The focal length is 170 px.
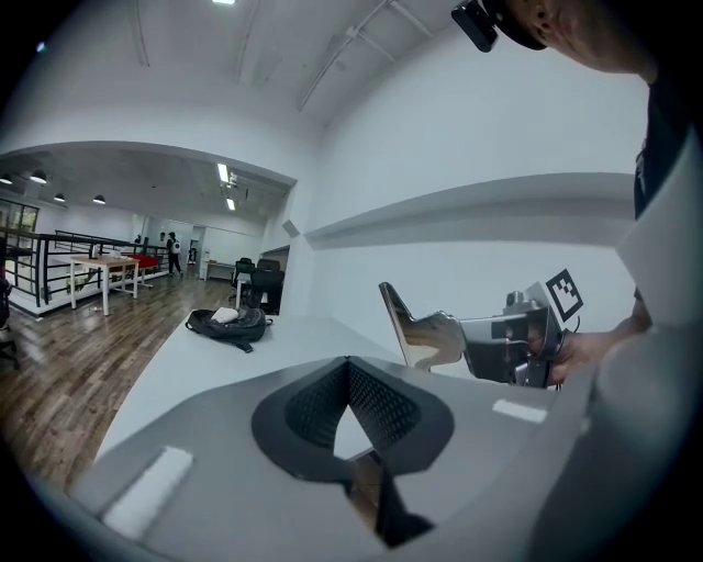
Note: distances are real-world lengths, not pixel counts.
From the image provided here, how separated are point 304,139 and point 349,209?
1615 mm

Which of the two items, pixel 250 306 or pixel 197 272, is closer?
pixel 250 306

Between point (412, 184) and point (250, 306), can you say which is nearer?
point (412, 184)

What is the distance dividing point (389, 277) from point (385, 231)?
30.0 cm

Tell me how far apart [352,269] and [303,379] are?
1.16 metres

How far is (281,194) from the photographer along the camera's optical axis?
153.42 inches

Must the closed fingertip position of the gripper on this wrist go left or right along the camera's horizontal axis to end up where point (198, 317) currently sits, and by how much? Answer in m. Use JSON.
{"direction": "left", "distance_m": 0.694}

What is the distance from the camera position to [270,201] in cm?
470.3

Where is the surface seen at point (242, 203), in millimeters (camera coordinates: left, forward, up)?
(3512, 4622, 2455)

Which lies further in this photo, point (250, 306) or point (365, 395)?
point (250, 306)

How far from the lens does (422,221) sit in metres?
0.79

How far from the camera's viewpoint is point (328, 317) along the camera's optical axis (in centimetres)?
130.4

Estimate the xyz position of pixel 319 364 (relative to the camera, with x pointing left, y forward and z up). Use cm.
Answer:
(1.9, 9.6, -5.5)

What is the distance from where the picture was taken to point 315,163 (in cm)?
185.5

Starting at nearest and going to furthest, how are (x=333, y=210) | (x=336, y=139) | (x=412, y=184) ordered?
(x=412, y=184) < (x=333, y=210) < (x=336, y=139)

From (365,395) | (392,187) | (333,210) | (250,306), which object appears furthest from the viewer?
(250,306)

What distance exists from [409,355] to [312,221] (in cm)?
165.9

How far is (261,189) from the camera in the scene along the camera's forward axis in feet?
12.25

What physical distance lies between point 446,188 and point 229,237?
19.580 feet

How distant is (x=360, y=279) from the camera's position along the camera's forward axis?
1133 millimetres

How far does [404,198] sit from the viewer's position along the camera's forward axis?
0.69 metres

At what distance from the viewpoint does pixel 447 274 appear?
0.66 metres

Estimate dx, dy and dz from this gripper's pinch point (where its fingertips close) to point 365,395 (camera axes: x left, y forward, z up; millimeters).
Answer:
(-2, -24, -17)

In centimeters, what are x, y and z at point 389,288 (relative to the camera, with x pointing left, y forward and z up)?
(-5.4, 21.9, -1.3)

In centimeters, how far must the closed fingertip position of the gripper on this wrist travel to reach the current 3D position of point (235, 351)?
67.3

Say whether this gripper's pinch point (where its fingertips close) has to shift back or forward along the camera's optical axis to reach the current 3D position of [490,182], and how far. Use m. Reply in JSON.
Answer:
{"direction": "forward", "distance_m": 0.291}

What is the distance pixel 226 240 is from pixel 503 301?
627.5cm
